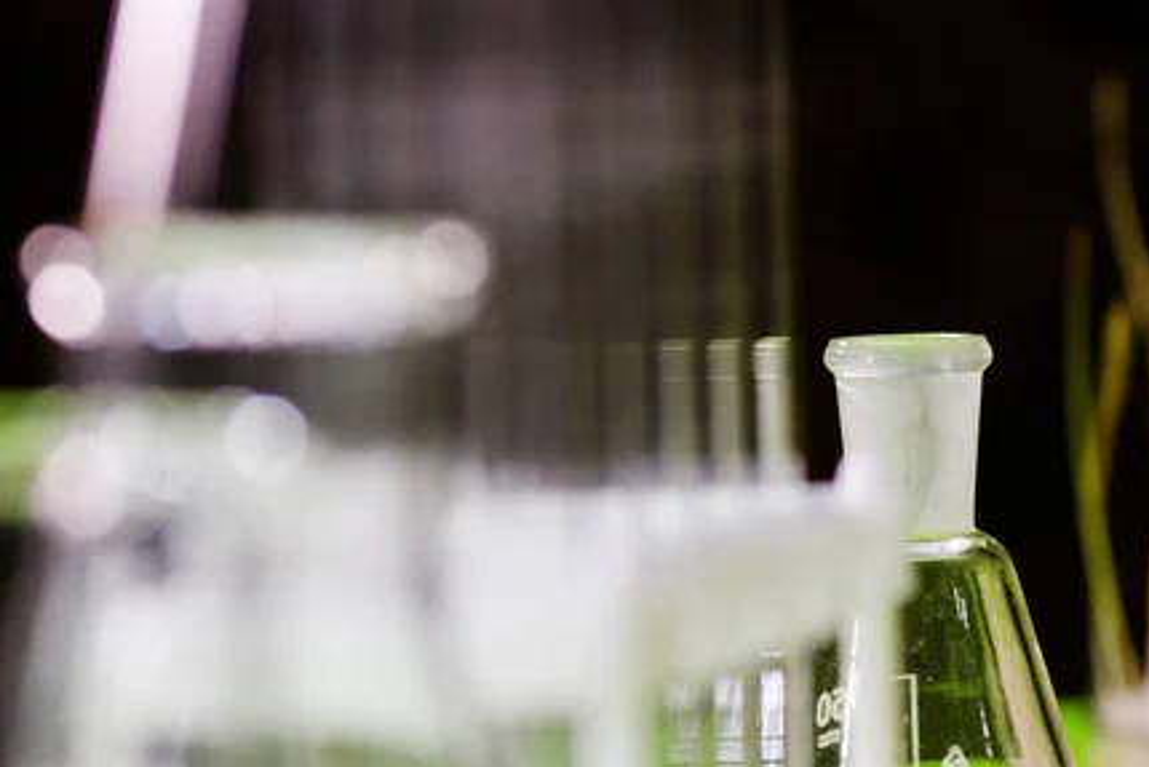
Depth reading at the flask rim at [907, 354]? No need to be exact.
21 in
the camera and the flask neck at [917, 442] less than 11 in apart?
nope
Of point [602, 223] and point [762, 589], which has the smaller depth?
point [762, 589]
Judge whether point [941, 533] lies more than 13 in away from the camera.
yep
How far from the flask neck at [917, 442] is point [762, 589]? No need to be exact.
5 in
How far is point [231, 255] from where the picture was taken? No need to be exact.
21 in
